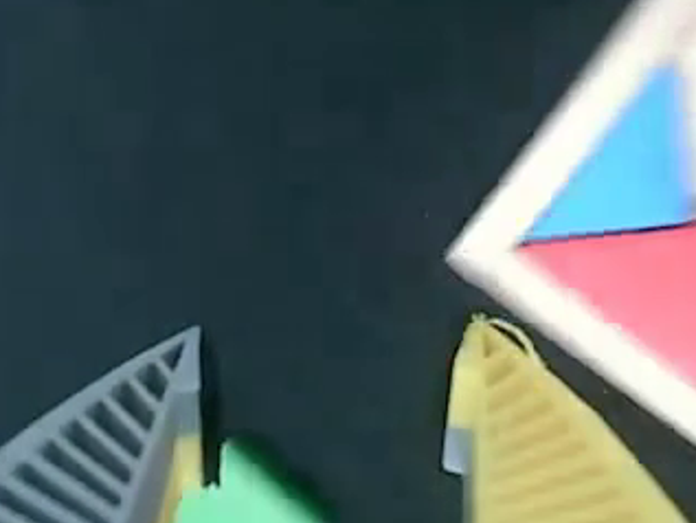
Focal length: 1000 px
Operator: depth of the point at (117, 482)
Robot: 98 mm.
Operator: How much depth separates the point at (653, 25) from the point at (66, 396)?
Robot: 54 mm.
Operator: Could you estimate how far the point at (88, 381) is from the camera?
Robot: 262 mm.
Operator: How far does the point at (672, 157) lie from the point of view of this shot?
Robot: 218 mm.
Operator: What's the z-distance of the point at (77, 258) from the camera?
Robot: 253 mm.
Operator: What's the distance from my viewpoint to the point at (55, 238)?
Robot: 253 mm.
